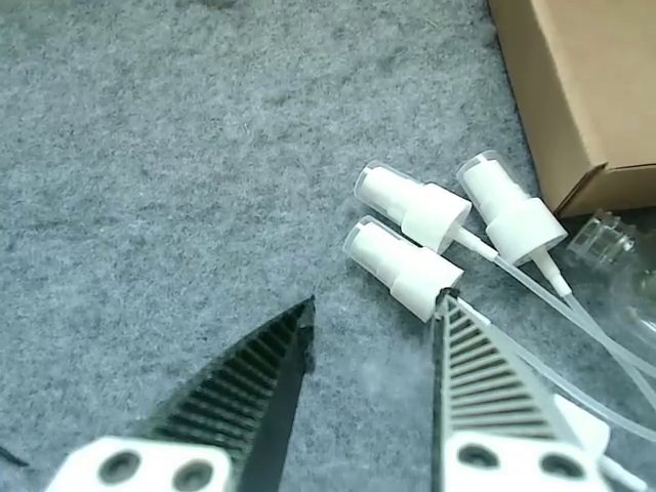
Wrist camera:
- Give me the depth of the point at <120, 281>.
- 19.6 centimeters or so.
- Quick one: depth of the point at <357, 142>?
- About 20.0 centimeters from the camera.
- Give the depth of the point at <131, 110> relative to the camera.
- Around 22.2 centimeters.
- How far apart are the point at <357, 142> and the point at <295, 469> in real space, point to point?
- Around 13.1 centimeters.
